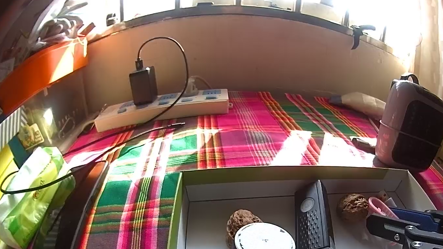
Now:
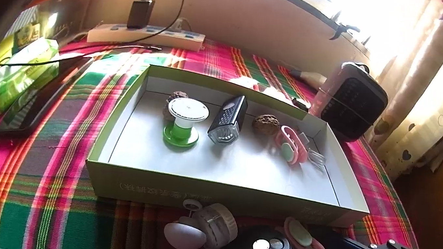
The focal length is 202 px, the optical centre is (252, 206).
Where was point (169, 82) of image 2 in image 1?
[215, 187]
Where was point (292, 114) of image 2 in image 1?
[372, 177]
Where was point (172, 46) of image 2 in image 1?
[195, 114]
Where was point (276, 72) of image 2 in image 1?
[318, 107]
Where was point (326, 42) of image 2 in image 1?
[350, 53]
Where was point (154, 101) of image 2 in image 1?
[206, 219]
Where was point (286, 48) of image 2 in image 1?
[314, 74]
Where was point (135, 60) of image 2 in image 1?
[160, 150]
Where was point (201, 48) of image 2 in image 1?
[230, 106]
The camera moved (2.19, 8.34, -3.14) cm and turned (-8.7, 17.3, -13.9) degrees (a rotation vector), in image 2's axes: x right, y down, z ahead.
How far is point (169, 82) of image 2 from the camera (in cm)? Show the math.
Same point in image 1: (215, 187)
Lens distortion: too large to triangulate
Depth ≈ 17.6 cm
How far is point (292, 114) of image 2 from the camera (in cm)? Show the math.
Same point in image 1: (372, 177)
Lens distortion: too large to triangulate
Depth ≈ 23.8 cm
